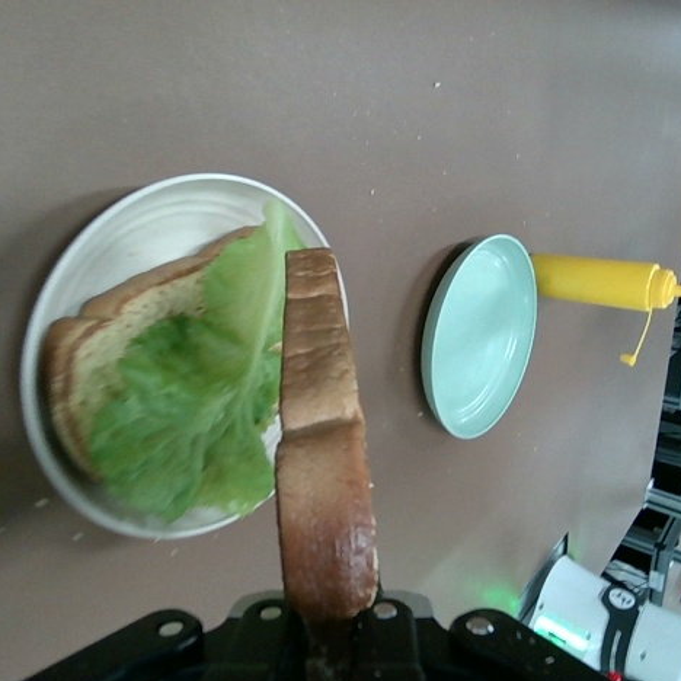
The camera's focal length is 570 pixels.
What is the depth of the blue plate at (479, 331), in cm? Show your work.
Actual span ≈ 19.7 cm
Edges: (458, 435), (498, 234)
Span in pixels = √((498 - 458)² + (435 - 234)²) = 205 px
Depth = focal length · actual span / span in pixels = 570 · 19.7 / 205 = 54.8 cm
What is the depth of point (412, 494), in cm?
54.7
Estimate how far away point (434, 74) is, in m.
0.446
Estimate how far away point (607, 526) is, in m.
1.220
